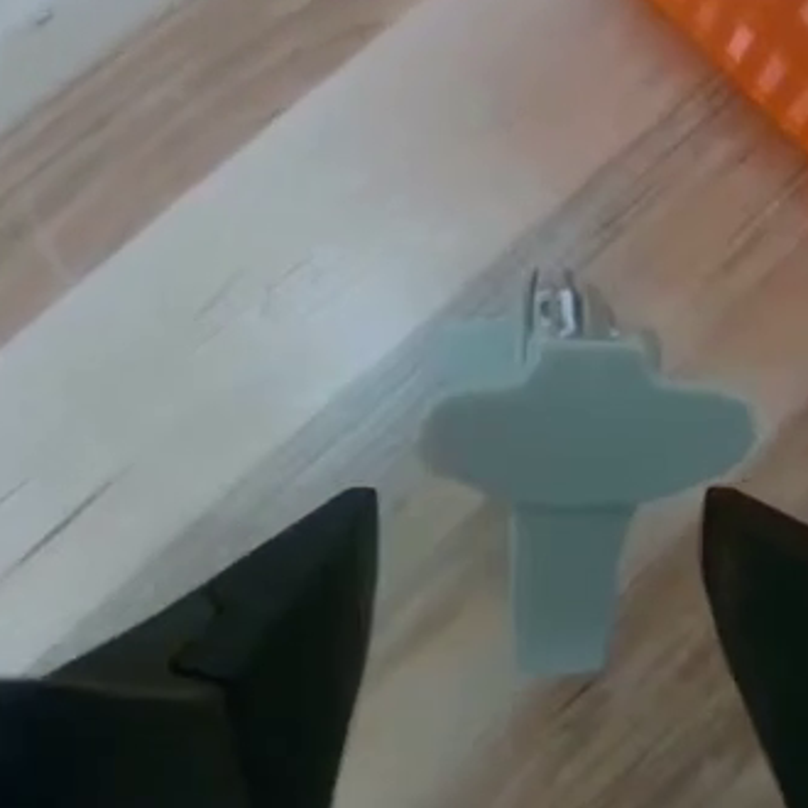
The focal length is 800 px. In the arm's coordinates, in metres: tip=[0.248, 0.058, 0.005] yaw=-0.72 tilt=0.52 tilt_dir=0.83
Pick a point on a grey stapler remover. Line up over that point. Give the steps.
Grey stapler remover: at (581, 454)
Spot straight below the gripper: (546, 520)
Gap right in the image ≈ 0.002 m
Gap up in the image ≈ 0.008 m
Image right, in the arm's axes = (cos(yaw), sin(yaw)) = (cos(-0.72), sin(-0.72)) = (0.752, -0.659)
Image up, in the arm's axes = (-sin(yaw), cos(yaw)) = (0.659, 0.752)
Move = gap right · image right + gap up · image up = 0.002 · (0.752, -0.659) + 0.008 · (0.659, 0.752) = (0.007, 0.005) m
Goal = tip + move = (0.248, 0.058) + (0.007, 0.005) = (0.255, 0.063) m
Distance to move = √(0.007² + 0.005²) = 0.009 m
Lined up before the move (within 0.02 m)? 0.009 < 0.02, so yes
